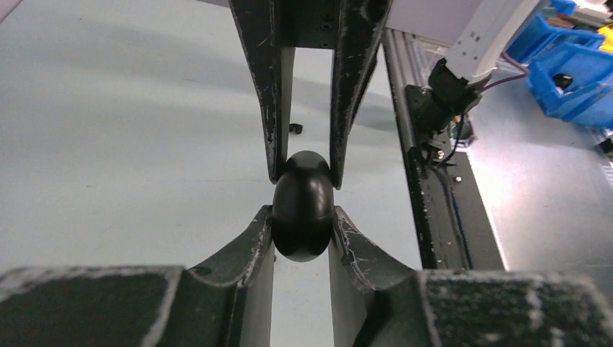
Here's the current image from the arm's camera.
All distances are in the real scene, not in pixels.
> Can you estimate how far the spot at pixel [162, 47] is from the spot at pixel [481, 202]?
0.639 m
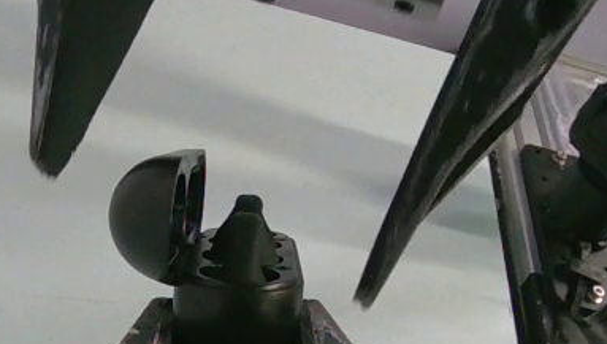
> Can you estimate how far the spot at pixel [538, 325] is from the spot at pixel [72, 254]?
0.358 m
